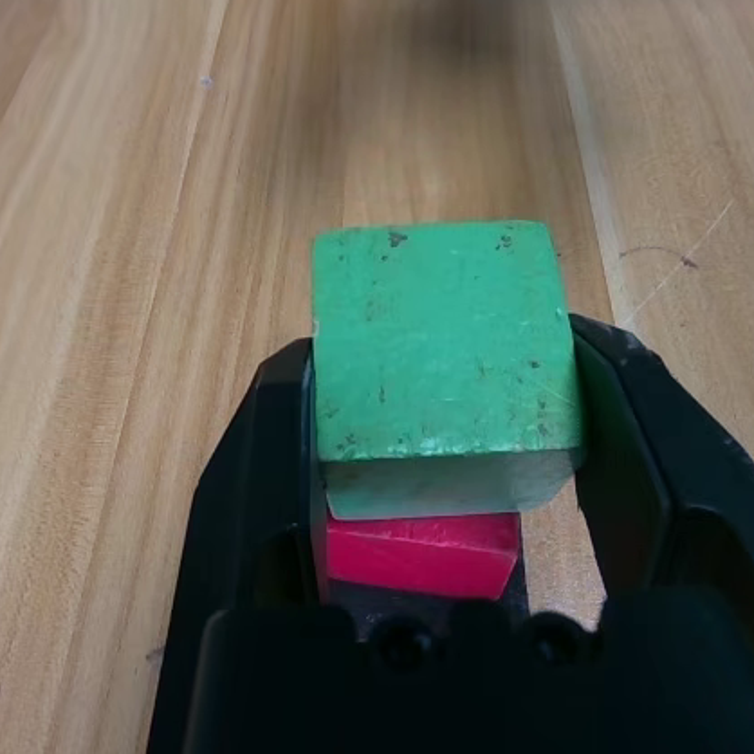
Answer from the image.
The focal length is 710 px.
Width across the green block seen at [442, 340], please. Tell me briefly.
Answer: I'd put it at 4.1 cm.
How far into the scene is the red block seen at [455, 556], counting from the camera? Tell me briefly.
Answer: 13.4 cm.
